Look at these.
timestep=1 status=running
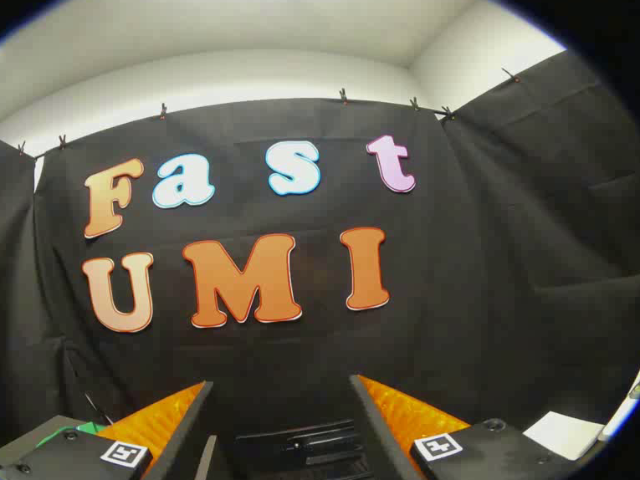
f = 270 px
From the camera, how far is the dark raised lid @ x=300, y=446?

35.2 centimeters

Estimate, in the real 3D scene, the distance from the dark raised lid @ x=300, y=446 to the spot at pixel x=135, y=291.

80.9 centimeters

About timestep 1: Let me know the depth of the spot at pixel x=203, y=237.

88.8 centimeters

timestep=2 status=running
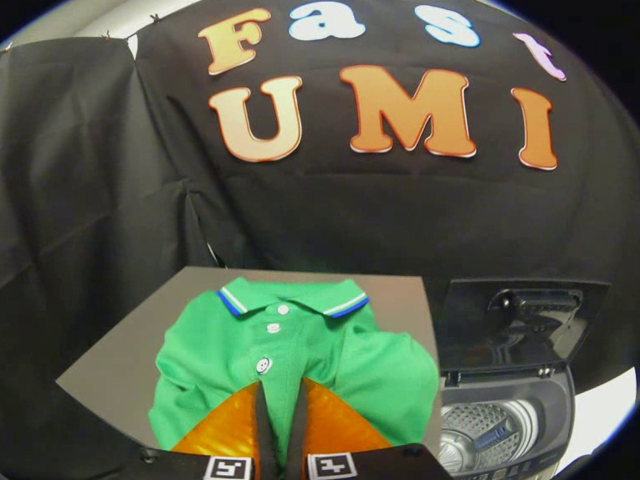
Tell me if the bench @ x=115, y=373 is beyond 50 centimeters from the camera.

no

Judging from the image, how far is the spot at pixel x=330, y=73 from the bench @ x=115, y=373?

94.6 centimeters

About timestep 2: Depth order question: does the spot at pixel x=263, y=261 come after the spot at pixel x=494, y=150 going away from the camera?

yes

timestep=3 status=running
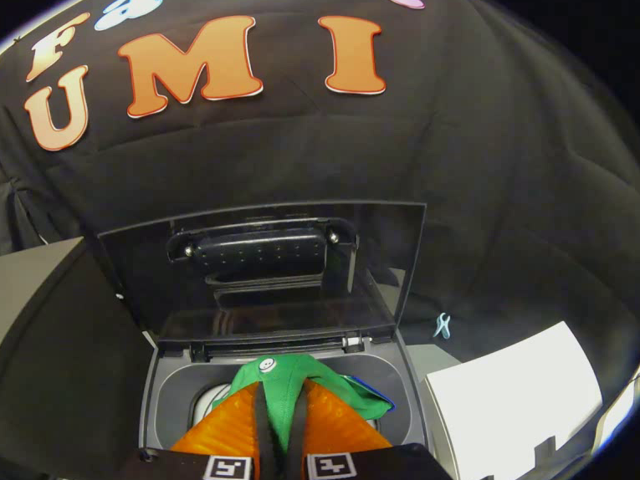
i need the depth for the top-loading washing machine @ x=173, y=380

29.6 centimeters

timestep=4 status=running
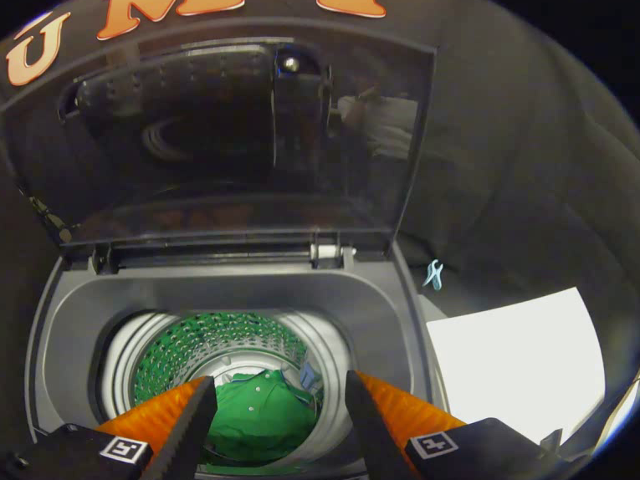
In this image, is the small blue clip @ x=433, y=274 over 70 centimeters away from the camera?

yes

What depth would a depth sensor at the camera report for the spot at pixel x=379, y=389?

11.8 centimeters

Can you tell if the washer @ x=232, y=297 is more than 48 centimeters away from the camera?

no

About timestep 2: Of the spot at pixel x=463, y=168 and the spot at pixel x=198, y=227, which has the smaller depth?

the spot at pixel x=463, y=168

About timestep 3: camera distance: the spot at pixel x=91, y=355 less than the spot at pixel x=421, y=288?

yes

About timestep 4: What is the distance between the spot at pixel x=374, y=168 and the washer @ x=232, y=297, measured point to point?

19.7 centimeters

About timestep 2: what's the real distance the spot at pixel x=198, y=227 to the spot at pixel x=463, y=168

102.2 centimeters

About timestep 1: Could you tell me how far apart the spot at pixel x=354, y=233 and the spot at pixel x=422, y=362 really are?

63.1 centimeters

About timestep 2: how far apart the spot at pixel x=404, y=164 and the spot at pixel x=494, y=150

31.0 centimeters

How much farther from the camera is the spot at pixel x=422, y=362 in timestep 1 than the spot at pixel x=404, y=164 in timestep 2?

13.9 centimeters

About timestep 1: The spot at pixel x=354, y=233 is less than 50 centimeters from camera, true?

no

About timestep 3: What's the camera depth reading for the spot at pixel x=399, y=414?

28.9 centimeters

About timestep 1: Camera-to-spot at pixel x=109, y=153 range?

88.6 centimeters

